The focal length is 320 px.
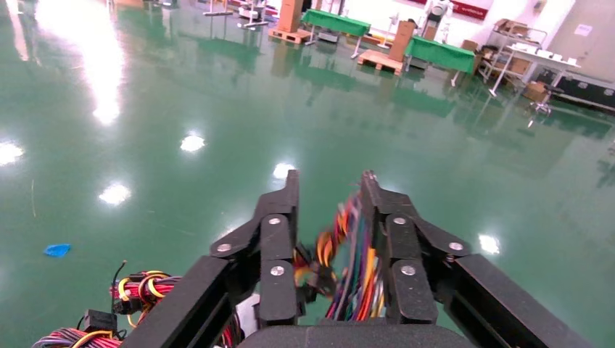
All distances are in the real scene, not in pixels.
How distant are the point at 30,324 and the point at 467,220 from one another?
2620 mm

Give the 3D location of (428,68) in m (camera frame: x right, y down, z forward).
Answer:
(2.910, -2.686, 7.768)

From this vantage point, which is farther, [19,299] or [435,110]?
[435,110]

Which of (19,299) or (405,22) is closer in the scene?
(19,299)

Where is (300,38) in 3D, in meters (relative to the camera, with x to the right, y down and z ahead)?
(-0.199, -2.860, 6.472)

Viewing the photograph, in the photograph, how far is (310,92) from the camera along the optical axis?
4.105 metres

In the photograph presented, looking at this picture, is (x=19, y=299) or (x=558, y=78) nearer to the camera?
(x=19, y=299)

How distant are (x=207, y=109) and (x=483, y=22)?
24.808 ft

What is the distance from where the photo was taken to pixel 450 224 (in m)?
2.369

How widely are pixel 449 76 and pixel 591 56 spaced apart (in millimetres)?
3032

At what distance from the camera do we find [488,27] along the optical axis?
754.2 centimetres

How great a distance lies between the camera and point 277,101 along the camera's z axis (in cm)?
357.8

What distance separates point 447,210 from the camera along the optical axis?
2.521 metres

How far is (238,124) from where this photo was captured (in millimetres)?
2865

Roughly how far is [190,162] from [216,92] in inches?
55.40

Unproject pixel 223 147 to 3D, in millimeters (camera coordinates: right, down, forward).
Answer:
(-681, -232, 2469)

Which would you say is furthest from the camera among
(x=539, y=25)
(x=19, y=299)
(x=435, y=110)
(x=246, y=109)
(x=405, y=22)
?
(x=539, y=25)

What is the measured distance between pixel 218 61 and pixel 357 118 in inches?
79.98

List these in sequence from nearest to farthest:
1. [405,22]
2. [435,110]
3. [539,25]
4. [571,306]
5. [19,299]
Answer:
[19,299]
[571,306]
[435,110]
[405,22]
[539,25]

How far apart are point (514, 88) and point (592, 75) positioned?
1.700 metres

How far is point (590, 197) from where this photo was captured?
349.1cm

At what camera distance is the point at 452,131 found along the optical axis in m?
4.211

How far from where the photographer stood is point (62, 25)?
12.876 ft
